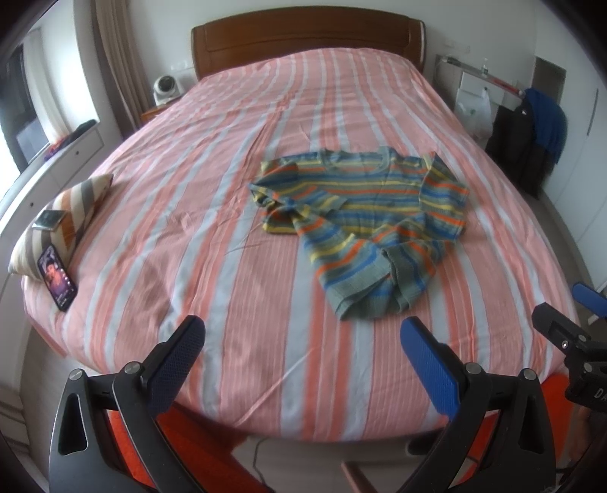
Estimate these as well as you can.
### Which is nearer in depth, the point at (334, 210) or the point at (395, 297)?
The point at (395, 297).

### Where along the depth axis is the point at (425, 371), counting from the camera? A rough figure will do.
78 millimeters.

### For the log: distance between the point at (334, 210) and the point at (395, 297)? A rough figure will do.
168 millimeters.

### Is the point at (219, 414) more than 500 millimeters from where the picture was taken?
No.

